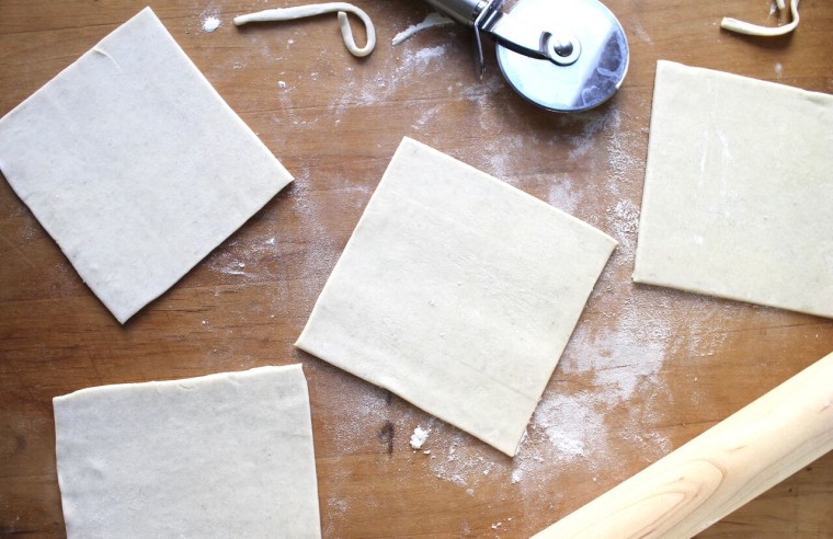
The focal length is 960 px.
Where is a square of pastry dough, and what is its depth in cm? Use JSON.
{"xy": [456, 294], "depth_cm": 51.7}
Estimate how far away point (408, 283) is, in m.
0.517
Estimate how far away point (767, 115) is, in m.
0.530
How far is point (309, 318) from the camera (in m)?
0.521
